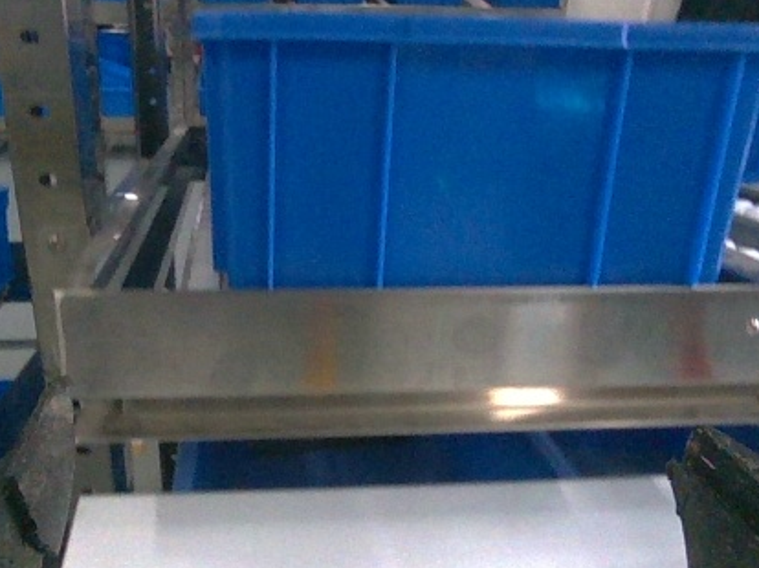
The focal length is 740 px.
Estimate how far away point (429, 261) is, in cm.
44.5
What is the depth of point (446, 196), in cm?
43.2
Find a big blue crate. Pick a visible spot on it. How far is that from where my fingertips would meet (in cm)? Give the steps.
Where the fingertips would meet: pixel (365, 464), depth ≈ 10.0 cm
Big blue crate: pixel (532, 152), depth ≈ 42.6 cm
Ahead = object depth - fingertip depth = 42.6 - 10.0 = 32.6 cm
Right of the fingertips ≈ 12.5 cm
Down from the fingertips ≈ -10.7 cm
Total distance = √(ahead² + right² + down²) = √(32.6² + 12.5² + (-10.7)²) = 36.5 cm
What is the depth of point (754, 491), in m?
0.087
